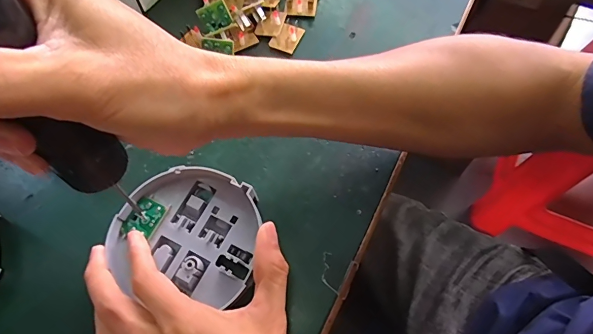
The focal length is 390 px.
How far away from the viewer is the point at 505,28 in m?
0.787

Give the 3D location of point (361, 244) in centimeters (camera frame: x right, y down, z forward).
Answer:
(4.7, 5.5, 28.2)

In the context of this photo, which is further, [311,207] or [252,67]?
[311,207]

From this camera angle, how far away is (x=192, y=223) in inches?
11.05

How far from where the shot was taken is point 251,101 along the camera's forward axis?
18.9 cm

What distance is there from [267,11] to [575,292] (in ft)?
1.369

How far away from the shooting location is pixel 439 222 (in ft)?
1.745

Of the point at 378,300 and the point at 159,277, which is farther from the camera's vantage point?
the point at 378,300

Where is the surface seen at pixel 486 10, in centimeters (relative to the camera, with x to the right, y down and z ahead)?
(36.8, -30.3, 76.5)

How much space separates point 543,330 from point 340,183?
263 millimetres

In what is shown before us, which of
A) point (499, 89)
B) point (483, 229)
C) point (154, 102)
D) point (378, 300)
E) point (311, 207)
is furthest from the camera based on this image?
point (483, 229)

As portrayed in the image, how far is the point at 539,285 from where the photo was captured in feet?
1.405

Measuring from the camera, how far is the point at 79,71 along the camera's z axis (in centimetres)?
13.5

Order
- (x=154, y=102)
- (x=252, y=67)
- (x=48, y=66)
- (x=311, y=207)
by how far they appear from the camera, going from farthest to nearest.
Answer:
(x=311, y=207)
(x=252, y=67)
(x=154, y=102)
(x=48, y=66)

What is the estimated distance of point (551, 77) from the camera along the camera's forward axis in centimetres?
24.0

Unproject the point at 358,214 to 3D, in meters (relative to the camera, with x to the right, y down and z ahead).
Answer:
(0.046, 0.035, 0.292)

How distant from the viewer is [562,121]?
0.819 ft

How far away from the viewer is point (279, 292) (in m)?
0.240

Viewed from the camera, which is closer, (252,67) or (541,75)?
(252,67)

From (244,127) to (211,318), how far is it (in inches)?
4.29

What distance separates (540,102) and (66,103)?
25.2cm

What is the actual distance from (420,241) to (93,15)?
1.477 feet

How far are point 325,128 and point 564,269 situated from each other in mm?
365
